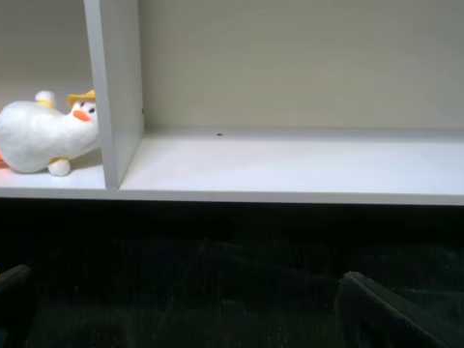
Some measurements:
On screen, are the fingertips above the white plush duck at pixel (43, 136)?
no
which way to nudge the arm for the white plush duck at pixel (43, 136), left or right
left
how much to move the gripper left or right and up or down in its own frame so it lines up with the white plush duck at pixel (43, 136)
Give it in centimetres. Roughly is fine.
15 centimetres to the left; 4 centimetres down
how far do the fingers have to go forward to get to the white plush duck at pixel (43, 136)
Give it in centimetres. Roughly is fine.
22 centimetres
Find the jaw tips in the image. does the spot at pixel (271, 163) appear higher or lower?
higher
